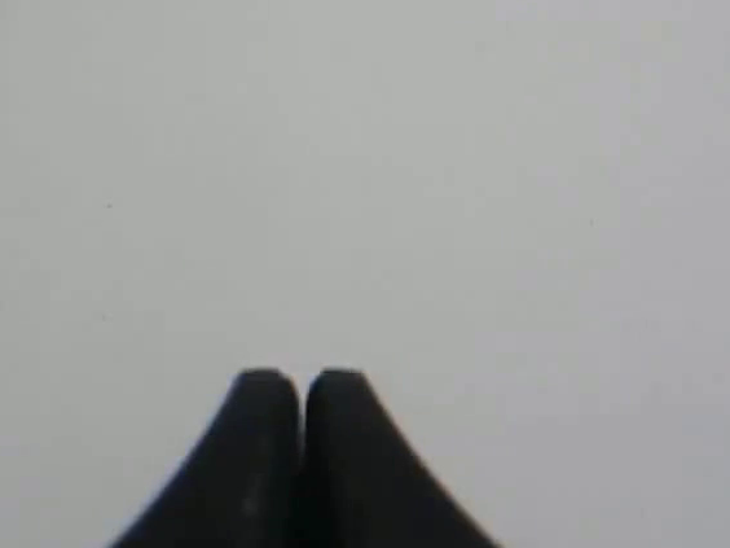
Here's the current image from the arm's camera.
<question>In the actual world, the surface at (x=724, y=139) is how far from the surface at (x=637, y=390)? Measure in millimetres.</question>
<answer>181 mm</answer>
<question>For my depth test, please say which of the surface at (x=79, y=323) and the surface at (x=298, y=140) is the farther object.</question>
<answer>the surface at (x=298, y=140)</answer>
<question>how far away is the surface at (x=724, y=139) from the camera in this shot
Measure in millimetres.</question>
<answer>525 mm</answer>
<question>What's the distance from my viewpoint to the surface at (x=637, y=390)? Measure in millimetres.</question>
<answer>390 mm</answer>
<question>How far back from the lens is the surface at (x=421, y=443)? Measure in millimetres.</question>
<answer>364 mm</answer>
<question>which one closer to camera, the surface at (x=562, y=292) or the surface at (x=0, y=486)?</question>
<answer>the surface at (x=0, y=486)</answer>
<question>How far is the surface at (x=79, y=323) located from the surface at (x=298, y=140)? Measure in millimetres.</question>
<answer>149 mm</answer>
